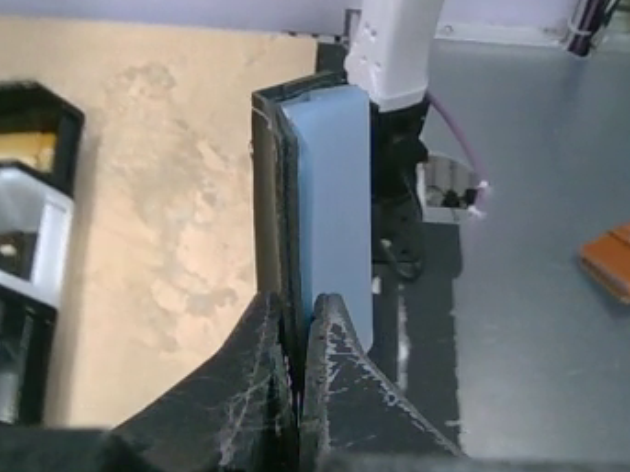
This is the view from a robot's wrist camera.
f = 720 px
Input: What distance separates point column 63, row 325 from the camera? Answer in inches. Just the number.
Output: 25.8
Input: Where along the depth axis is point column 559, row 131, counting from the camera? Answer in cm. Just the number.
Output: 81.6
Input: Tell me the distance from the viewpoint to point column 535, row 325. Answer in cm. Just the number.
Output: 66.2
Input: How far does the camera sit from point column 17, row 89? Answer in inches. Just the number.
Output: 28.9
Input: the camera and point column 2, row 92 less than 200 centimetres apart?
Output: yep
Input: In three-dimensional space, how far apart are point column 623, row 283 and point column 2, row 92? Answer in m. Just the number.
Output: 0.642
